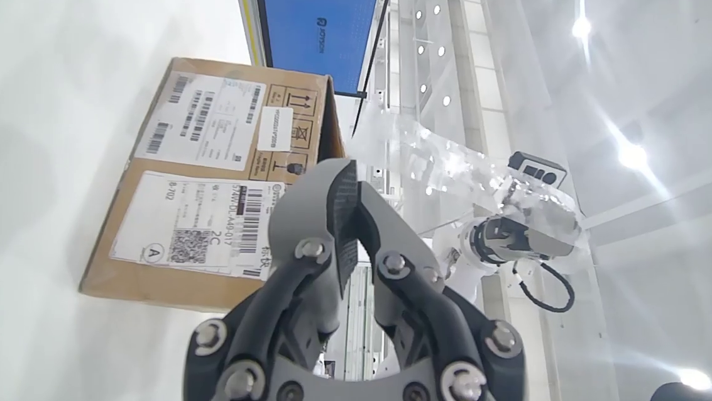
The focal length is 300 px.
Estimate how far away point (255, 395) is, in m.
0.063
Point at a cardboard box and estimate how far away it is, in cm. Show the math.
Pixel: (227, 136)
Edge pixels: (177, 306), (271, 68)
Size in pixels = sqrt((271 - 177)^2 + (306 - 68)^2) = 256 px
Actual size: about 23.7 cm
Depth = focal length * actual size / size in pixels = 300 * 23.7 / 256 = 27.8 cm
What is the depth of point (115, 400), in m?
0.260
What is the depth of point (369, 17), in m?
2.554
